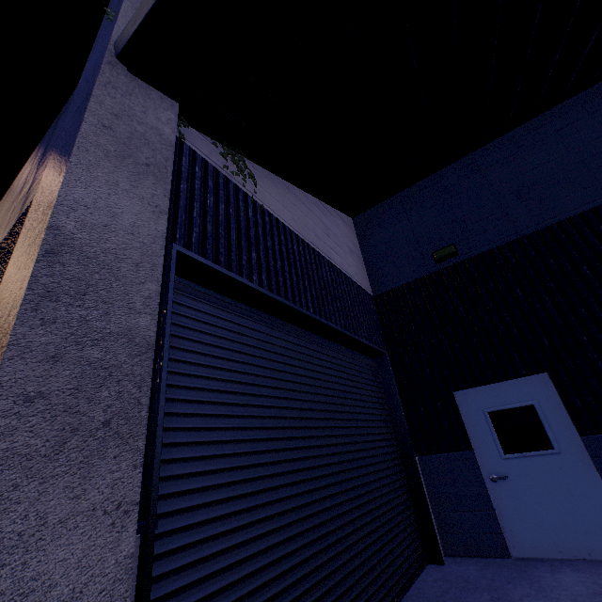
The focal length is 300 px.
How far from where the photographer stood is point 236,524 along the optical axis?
7.77ft

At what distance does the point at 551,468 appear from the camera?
4688mm

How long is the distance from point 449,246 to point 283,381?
4.95 meters

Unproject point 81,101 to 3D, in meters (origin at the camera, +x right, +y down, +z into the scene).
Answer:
(-1.83, -1.67, 2.51)

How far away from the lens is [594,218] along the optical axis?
5293 millimetres

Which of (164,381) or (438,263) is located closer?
(164,381)

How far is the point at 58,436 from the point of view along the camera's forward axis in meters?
1.39

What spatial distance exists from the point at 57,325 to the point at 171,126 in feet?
7.55

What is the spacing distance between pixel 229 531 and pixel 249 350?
1.55 metres

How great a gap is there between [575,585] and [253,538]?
13.5 ft

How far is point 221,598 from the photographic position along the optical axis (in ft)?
6.80

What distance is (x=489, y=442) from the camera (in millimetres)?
5230

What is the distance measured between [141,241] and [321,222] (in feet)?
14.7

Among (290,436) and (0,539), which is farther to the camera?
(290,436)

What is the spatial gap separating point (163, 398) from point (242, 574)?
59.3 inches

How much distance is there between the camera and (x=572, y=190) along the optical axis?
18.4ft

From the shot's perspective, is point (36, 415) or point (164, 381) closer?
point (36, 415)

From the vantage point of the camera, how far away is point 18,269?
5.82 ft

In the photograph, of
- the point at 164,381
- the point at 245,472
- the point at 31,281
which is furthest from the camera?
the point at 245,472

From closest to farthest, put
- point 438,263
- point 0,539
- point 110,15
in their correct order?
point 0,539
point 110,15
point 438,263

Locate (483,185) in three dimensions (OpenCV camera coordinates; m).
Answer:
(4.00, -2.53, 6.62)

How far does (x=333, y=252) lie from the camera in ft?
20.1

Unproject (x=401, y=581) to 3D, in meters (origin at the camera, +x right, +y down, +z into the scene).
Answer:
(1.34, 3.74, 4.01)
